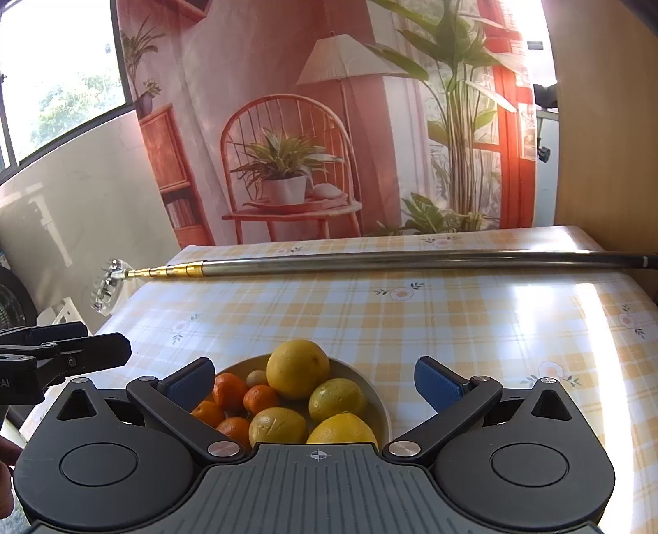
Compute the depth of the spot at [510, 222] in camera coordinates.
30.4 in

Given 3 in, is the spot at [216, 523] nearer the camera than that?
yes

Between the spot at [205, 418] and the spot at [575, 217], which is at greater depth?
the spot at [575, 217]

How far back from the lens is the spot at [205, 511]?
1.6 in

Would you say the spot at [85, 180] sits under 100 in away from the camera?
yes

